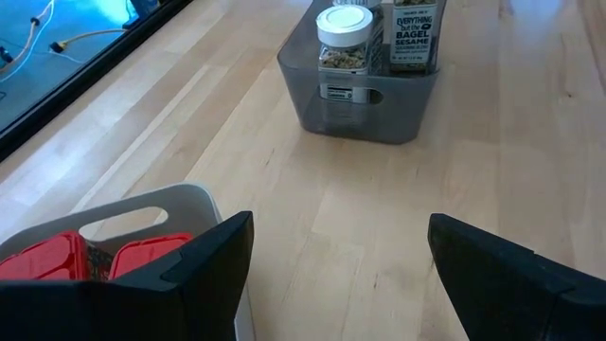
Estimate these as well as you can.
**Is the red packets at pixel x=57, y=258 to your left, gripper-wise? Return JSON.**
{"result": true}

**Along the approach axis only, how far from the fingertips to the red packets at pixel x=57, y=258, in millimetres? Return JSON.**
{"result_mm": 42}

